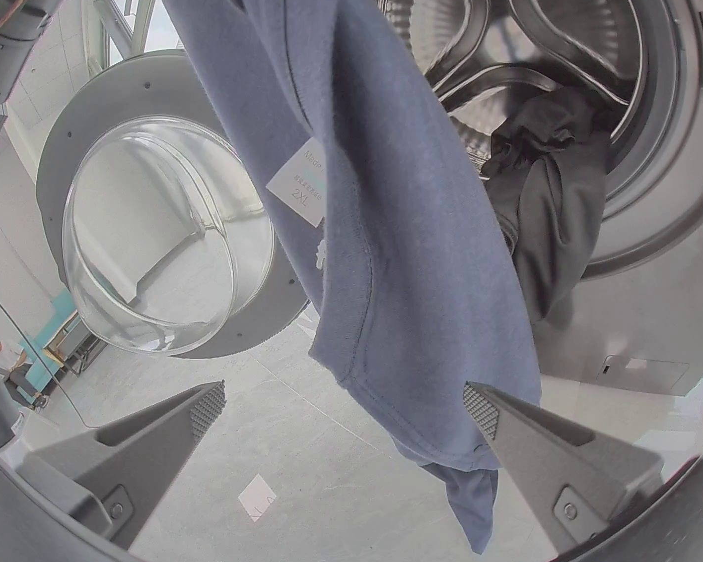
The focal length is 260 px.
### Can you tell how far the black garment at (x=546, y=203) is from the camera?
about 7.2 inches

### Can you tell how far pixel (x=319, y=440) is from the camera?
about 18.7 inches

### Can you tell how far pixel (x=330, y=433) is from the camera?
about 18.8 inches

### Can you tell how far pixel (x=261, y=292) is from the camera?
about 13.8 inches

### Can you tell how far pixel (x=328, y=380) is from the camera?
about 23.0 inches

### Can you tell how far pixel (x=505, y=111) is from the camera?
about 14.2 inches

